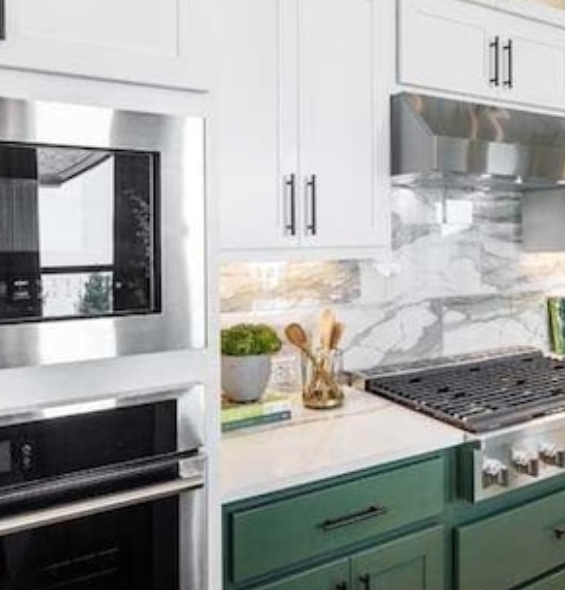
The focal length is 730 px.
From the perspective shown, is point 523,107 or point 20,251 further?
point 523,107

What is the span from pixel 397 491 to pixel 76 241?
1.09 m

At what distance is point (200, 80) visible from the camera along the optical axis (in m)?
1.48

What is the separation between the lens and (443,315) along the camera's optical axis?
2933 millimetres

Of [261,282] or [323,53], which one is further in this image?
[261,282]

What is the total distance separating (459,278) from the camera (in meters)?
2.96

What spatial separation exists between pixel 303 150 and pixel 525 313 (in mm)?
1557

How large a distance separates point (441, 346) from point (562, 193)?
2.61ft

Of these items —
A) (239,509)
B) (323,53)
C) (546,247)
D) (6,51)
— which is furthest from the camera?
(546,247)

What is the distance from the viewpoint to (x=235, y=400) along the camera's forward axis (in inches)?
90.1

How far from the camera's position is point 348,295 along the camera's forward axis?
8.81 ft

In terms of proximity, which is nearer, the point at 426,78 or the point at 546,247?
the point at 426,78

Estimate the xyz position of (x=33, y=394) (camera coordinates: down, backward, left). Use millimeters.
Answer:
(165, -1429, 433)

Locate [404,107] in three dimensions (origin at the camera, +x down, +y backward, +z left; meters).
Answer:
(-0.59, -2.23, -0.39)

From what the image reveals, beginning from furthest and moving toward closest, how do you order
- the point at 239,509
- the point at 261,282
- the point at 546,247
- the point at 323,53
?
the point at 546,247
the point at 261,282
the point at 323,53
the point at 239,509

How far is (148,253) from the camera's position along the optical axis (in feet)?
4.93

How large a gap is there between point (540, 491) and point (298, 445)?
824 mm

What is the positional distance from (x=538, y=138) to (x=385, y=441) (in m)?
1.19

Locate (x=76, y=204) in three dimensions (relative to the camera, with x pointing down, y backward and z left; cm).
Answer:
(-18, -142, 38)

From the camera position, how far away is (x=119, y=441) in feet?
5.01

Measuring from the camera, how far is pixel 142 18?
1.41 m

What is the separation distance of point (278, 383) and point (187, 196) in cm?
119

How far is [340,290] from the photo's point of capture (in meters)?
2.66
